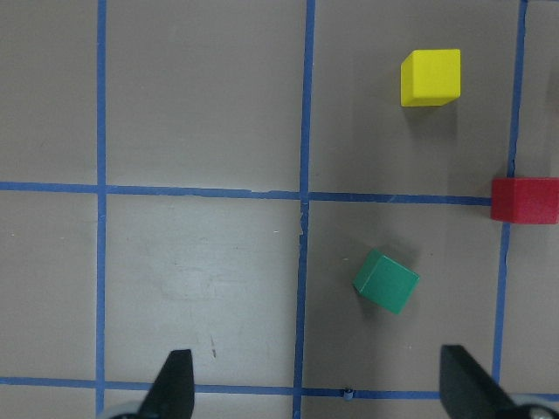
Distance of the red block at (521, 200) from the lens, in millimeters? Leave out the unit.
428

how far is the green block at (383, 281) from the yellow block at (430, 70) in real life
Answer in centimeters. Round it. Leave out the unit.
23

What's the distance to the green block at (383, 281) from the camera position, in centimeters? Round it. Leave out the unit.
43

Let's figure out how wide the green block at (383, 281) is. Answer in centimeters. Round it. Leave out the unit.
6

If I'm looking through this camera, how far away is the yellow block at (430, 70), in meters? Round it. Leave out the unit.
0.42

